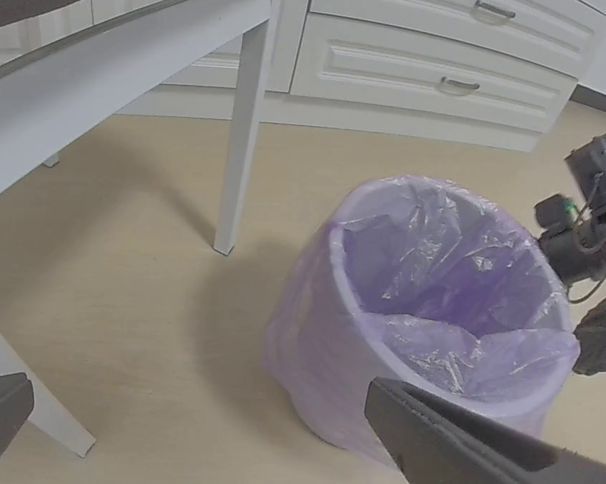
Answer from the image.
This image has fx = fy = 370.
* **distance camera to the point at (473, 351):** 249 millimetres
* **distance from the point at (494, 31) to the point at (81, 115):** 883 millimetres
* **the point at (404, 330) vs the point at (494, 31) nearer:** The point at (404, 330)
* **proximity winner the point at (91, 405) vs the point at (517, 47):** The point at (91, 405)
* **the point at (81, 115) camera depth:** 131 millimetres
